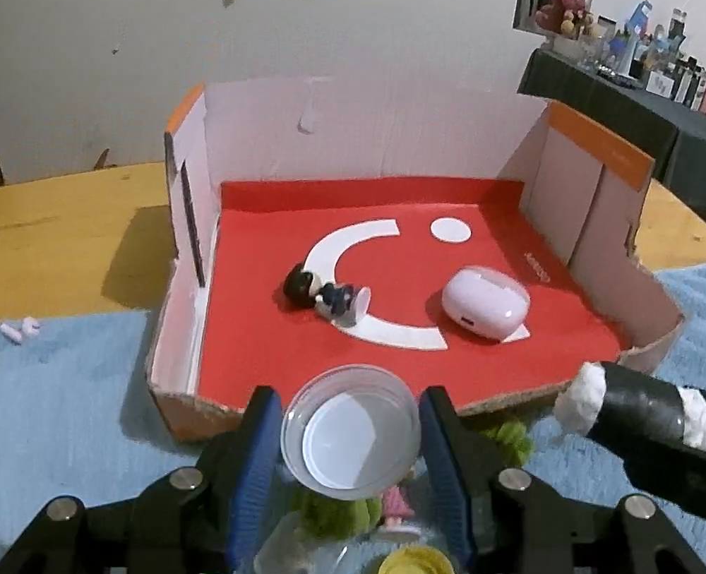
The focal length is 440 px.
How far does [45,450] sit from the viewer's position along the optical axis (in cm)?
17.0

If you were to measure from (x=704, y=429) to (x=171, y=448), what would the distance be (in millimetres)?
224

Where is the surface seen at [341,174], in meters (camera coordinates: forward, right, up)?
(0.334, -0.009, 0.088)

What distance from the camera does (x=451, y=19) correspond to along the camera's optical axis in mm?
1115

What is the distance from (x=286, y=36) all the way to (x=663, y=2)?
138.5 cm

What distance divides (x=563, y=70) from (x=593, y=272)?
1.10 m

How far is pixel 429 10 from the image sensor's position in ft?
3.58

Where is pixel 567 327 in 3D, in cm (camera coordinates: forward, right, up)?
(25.3, 13.7, -2.6)

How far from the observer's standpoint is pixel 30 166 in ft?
3.85

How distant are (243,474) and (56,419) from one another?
176 millimetres

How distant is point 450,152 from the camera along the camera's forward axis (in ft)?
1.10

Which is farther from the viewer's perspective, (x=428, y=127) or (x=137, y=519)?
(x=428, y=127)

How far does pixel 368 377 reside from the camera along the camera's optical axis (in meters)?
0.13

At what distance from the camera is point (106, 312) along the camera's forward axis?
0.24 metres

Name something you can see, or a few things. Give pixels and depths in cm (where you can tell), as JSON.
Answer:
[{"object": "smooth pink oval earbud case", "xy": [485, 303], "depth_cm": 24.0}, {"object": "red-floored cardboard box", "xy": [491, 222], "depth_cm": 34.8}, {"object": "fluffy blue towel", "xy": [67, 434], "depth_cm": 18.1}, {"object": "clear container", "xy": [300, 568]}, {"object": "small dark-haired figurine", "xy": [325, 293], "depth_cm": 25.1}]

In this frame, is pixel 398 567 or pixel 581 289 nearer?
pixel 398 567

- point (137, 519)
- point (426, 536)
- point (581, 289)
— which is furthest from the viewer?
point (581, 289)

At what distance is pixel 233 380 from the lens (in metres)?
0.21
